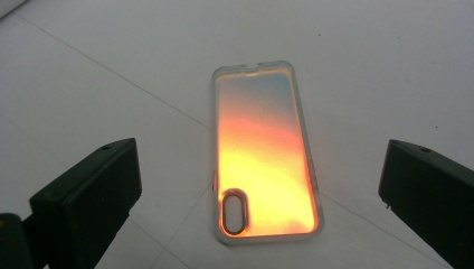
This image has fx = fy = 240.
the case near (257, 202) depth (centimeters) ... 18
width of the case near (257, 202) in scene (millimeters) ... 73
